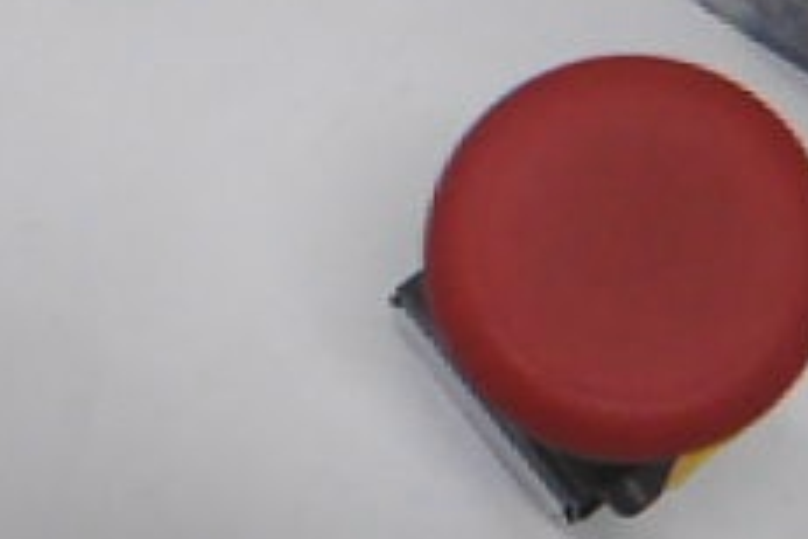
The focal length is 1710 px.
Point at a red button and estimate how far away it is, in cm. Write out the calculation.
Position in the image: (631, 236)
Edge pixels: (487, 113), (774, 400)
Apparent size = √((774 − 487)² + (400 − 113)²) = 406 px
Actual size ≈ 3.7 cm
Distance from the camera = focal length × actual size ÷ apparent size = 1710 × 3.7 ÷ 406 = 15.6 cm
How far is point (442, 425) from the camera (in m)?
0.23
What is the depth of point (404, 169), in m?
0.24
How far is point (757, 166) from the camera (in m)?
0.16
